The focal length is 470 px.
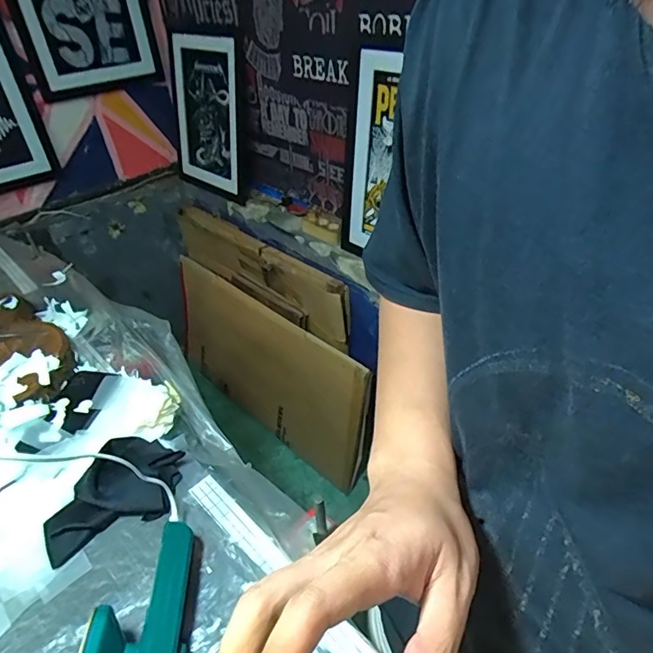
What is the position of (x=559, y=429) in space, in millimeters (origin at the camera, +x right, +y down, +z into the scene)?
(110, 49, 222)

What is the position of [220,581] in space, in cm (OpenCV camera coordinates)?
(-11.4, 27.4, 50.3)

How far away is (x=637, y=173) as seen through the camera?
168mm

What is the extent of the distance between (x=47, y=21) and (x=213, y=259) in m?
0.820

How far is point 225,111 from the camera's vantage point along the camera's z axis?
1.540m

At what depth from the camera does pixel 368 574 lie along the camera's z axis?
8.14 inches

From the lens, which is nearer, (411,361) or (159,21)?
(411,361)

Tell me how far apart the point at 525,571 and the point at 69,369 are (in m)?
0.722

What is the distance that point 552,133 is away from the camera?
0.195 metres

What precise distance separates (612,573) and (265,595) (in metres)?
0.154

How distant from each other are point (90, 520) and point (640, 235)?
589 mm

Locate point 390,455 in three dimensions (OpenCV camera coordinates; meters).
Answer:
(0.042, 0.085, 0.308)

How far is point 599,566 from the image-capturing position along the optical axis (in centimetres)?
21.3

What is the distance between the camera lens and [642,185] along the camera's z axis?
0.168 meters

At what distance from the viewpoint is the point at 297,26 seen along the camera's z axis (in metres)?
1.175

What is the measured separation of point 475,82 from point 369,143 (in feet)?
3.178

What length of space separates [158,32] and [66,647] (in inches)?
67.47

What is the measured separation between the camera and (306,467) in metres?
1.603

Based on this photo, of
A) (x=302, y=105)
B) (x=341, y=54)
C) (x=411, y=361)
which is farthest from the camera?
(x=302, y=105)

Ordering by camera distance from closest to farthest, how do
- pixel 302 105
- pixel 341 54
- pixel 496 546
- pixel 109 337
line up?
pixel 496 546 < pixel 109 337 < pixel 341 54 < pixel 302 105

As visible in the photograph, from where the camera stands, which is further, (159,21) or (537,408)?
(159,21)

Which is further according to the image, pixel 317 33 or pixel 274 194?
pixel 274 194

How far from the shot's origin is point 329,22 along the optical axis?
1105 mm
